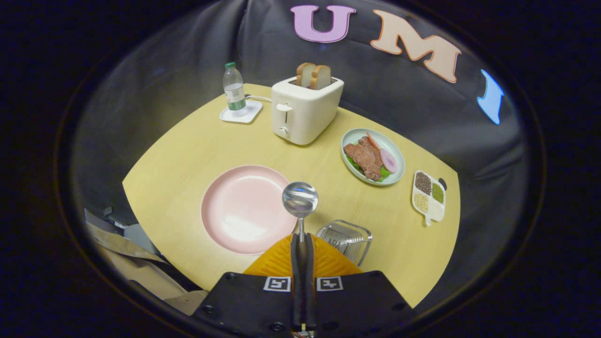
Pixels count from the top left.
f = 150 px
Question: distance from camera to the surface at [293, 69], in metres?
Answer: 0.558 metres

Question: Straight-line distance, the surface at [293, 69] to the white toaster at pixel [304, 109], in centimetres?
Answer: 48.4 centimetres

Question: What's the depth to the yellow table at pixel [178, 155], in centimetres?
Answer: 37.8 centimetres

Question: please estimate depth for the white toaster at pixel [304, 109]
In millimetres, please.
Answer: 306 millimetres

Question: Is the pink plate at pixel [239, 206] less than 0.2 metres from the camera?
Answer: no

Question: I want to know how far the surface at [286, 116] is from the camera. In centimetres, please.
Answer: 34.5 centimetres

